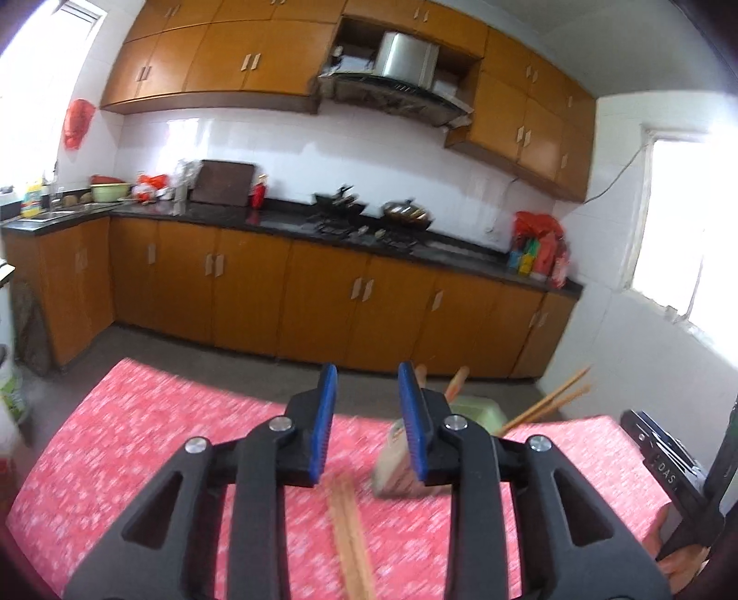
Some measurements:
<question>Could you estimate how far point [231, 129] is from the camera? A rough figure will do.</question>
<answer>Around 142 cm</answer>
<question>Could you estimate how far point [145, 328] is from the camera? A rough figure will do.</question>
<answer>Around 130 cm</answer>
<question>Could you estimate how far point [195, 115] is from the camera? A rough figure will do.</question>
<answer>Around 133 cm</answer>
